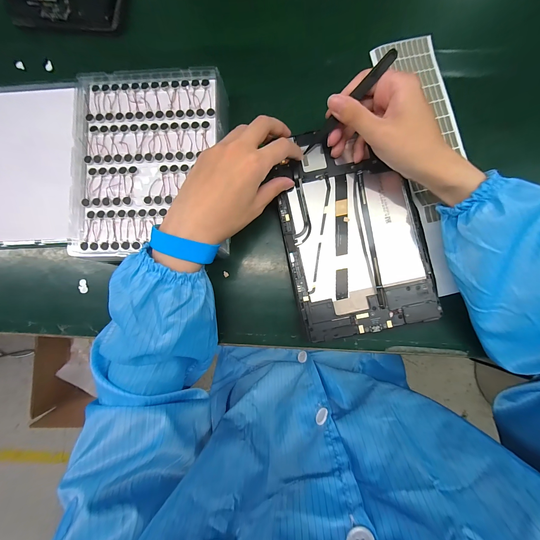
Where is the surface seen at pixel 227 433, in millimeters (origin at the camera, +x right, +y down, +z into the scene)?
(-52, 202, 297)

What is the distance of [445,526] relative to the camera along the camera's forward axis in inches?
7.00

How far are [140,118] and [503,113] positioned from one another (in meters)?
0.529

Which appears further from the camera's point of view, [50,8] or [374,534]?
[50,8]

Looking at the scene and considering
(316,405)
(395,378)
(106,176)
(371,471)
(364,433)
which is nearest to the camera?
(371,471)

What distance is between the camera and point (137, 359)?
22.1 cm

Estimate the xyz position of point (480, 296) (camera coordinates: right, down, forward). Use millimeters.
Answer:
(208, 26, 239)

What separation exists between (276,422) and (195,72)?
44.5cm

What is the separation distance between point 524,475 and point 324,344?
0.592 feet

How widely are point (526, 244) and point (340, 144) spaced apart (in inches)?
7.93

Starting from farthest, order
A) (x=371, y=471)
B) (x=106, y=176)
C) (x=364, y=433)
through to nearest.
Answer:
(x=106, y=176) > (x=364, y=433) > (x=371, y=471)

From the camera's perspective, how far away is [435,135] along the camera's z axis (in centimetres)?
22.6

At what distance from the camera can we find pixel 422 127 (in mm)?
221

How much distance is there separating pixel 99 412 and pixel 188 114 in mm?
347

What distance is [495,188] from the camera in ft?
0.703

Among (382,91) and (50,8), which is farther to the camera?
(50,8)

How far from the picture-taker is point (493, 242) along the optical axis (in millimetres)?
216

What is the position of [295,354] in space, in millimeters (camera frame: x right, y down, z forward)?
(45, 149, 427)

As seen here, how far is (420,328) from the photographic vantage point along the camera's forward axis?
0.288m

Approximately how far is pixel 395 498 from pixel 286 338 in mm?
165

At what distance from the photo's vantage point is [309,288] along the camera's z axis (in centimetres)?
27.5

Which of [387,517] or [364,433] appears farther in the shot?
[364,433]

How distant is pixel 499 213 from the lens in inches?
8.28
